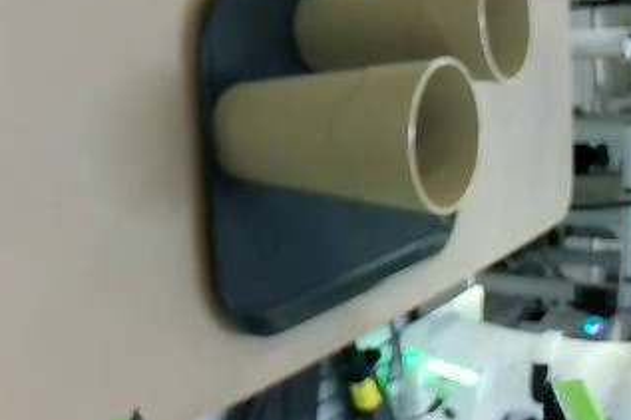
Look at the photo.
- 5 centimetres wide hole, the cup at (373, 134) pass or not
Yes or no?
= No
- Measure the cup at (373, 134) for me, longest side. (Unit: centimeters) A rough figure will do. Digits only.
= 16
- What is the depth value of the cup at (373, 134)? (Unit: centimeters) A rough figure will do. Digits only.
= 38
